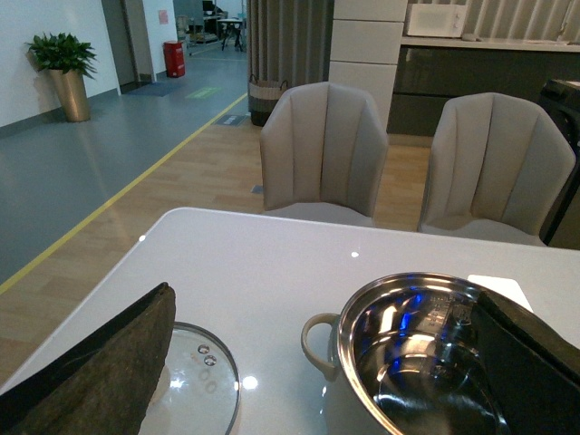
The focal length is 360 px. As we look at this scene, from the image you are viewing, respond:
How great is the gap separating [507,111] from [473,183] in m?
0.278

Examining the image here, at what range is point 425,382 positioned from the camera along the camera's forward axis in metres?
0.441

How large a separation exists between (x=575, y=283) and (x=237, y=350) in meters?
0.637

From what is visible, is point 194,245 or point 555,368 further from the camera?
point 194,245

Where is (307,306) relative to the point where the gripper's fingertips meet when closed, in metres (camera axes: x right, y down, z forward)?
(0.022, 0.120, 0.507)

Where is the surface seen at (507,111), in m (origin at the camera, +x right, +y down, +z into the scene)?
(0.746, -0.380, 1.227)

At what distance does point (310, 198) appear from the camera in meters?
1.566

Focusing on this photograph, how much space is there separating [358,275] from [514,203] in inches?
38.95

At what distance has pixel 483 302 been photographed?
96 millimetres

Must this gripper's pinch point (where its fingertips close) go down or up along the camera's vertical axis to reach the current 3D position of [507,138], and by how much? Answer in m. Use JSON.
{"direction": "up", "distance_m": 0.317}

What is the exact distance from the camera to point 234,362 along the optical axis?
487mm

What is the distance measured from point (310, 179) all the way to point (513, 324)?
1452 millimetres

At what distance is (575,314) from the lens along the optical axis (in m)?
0.606

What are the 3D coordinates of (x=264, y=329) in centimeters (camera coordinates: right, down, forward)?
(-3.9, 16.6, 56.3)

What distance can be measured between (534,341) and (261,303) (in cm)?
55.7

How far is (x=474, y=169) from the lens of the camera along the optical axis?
4.387ft

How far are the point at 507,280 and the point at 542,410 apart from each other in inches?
27.85

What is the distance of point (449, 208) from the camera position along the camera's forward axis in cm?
142.2

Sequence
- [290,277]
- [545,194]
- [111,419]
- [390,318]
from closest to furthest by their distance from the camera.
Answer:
[111,419] < [390,318] < [290,277] < [545,194]

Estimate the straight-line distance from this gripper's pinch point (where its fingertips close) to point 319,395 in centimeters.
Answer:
41.6

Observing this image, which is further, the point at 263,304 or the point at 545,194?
the point at 545,194

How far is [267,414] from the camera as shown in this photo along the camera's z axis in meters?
0.443

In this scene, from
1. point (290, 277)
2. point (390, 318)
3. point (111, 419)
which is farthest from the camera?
point (290, 277)

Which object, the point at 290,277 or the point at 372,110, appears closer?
the point at 290,277

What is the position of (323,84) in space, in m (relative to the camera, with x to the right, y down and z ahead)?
(0.129, -0.526, 1.374)

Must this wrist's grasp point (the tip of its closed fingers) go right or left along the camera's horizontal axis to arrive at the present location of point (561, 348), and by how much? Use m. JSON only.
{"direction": "right", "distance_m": 0.049}

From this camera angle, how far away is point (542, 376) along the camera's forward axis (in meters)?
0.075
